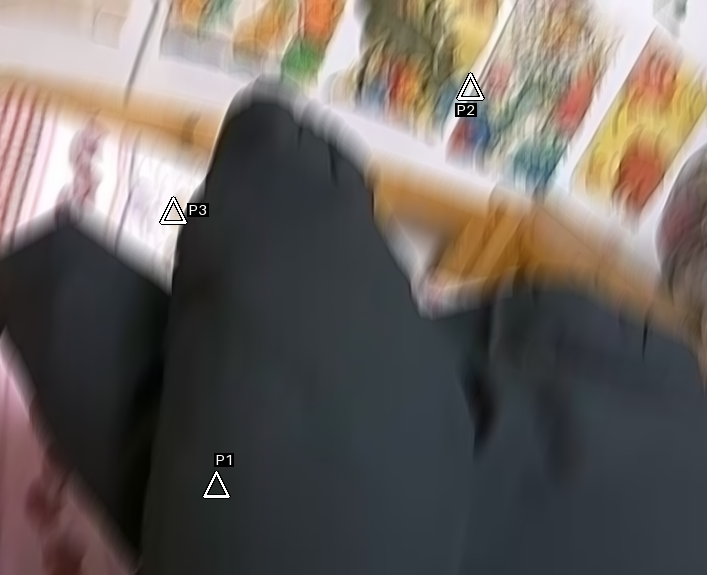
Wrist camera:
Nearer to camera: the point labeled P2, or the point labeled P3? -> the point labeled P3
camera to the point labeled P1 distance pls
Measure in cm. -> 8.8 centimetres
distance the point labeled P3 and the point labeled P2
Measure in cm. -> 81.2 centimetres
